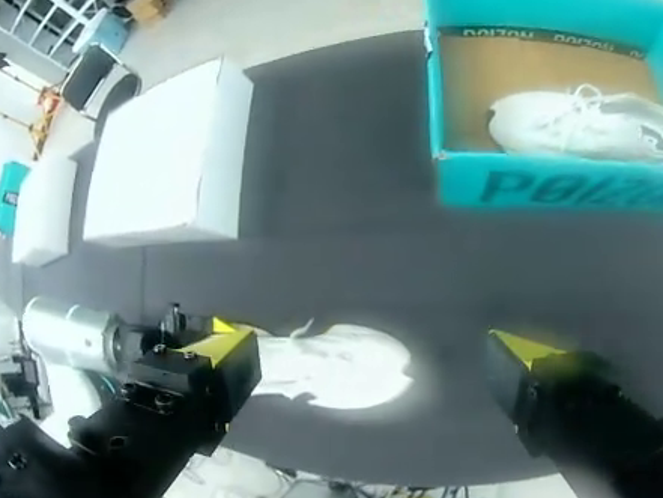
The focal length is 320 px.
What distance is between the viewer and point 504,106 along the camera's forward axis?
0.312 metres

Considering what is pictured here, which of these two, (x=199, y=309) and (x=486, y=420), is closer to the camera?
(x=486, y=420)

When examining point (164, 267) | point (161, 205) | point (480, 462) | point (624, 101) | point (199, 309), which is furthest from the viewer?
point (164, 267)

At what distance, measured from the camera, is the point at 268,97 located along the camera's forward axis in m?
0.505

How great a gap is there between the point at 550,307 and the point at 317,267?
313mm

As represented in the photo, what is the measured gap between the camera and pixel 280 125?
1.597 ft

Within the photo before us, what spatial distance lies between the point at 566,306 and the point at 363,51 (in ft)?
1.615

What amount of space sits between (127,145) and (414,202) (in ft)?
1.761

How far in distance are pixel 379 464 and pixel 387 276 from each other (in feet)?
0.902

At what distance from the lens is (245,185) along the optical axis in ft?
1.624

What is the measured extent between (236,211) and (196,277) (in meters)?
0.140

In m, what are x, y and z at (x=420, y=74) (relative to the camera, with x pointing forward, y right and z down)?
(0.413, 0.128, -0.263)

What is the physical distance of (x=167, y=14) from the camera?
2.111 meters

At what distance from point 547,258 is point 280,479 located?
1504 millimetres

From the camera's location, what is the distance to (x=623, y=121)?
226 millimetres

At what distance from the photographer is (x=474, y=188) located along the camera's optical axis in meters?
0.306

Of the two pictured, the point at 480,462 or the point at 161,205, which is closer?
the point at 480,462

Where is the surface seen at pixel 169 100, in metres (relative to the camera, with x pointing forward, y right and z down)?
(0.468, -0.299, -0.251)

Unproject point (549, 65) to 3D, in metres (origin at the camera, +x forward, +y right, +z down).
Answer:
(0.336, 0.323, -0.275)

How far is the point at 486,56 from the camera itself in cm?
37.2

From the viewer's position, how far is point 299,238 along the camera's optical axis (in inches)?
17.69

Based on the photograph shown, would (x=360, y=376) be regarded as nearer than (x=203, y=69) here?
Yes

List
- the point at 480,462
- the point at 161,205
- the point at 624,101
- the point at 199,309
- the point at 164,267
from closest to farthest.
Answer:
the point at 624,101 → the point at 480,462 → the point at 161,205 → the point at 199,309 → the point at 164,267
